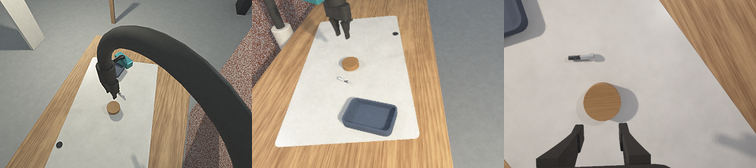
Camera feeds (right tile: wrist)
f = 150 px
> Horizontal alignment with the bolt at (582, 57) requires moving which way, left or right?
left
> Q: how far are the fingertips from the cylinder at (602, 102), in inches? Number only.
4.1
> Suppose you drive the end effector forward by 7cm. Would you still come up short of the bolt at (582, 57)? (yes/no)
Yes.
